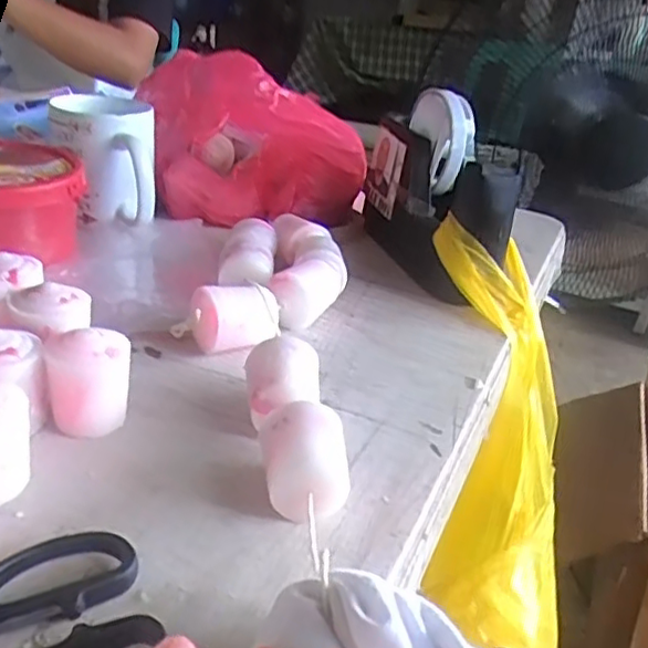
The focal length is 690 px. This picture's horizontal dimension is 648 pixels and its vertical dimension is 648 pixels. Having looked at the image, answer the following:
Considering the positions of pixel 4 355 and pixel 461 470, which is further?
pixel 461 470

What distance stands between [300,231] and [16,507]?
0.994 feet

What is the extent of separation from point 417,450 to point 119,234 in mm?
320

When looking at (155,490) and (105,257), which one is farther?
(105,257)

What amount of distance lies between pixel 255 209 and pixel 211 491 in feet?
1.156

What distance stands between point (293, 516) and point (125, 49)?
43.02 inches

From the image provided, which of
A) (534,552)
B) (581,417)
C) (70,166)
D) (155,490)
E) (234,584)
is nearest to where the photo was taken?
(234,584)

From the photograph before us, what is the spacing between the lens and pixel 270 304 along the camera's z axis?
41.6cm

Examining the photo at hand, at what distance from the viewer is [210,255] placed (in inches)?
21.94

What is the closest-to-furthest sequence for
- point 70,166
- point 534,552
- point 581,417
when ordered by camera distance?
point 534,552 → point 70,166 → point 581,417

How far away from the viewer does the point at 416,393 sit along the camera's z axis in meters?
0.401

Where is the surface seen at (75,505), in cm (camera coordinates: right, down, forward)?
(-10.4, 7.6, 29.0)

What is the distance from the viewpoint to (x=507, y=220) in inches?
19.14

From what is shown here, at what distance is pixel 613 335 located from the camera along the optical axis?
1.995 meters

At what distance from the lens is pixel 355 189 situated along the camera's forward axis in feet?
2.100

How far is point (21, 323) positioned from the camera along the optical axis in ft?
1.124

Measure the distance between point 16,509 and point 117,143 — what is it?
33.7 centimetres

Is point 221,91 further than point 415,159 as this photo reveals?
Yes

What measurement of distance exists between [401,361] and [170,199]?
0.296m

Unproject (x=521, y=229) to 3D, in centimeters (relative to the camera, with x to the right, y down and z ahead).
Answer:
(21.8, -10.5, 76.7)

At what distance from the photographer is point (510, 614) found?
0.414 metres

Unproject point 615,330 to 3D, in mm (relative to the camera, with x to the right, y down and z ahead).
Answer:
(841, 18, 1999)

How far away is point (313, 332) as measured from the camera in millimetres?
448
